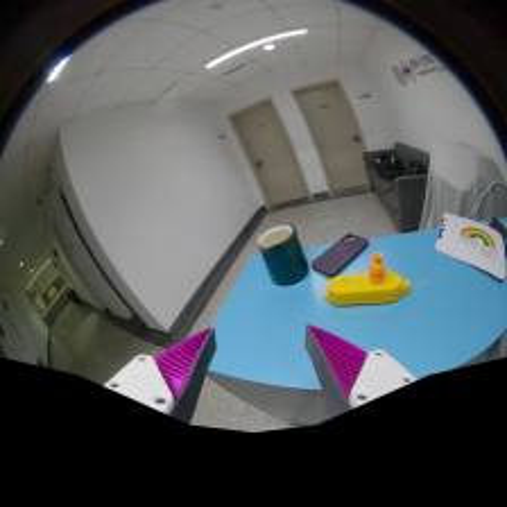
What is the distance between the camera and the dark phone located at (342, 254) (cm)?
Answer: 45.8 cm
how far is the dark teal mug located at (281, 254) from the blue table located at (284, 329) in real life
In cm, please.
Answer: 15.9 cm
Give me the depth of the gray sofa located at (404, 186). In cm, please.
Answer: 120.6 cm
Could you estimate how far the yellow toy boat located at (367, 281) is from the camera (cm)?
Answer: 33.0 cm
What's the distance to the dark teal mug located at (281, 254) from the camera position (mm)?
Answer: 428 mm
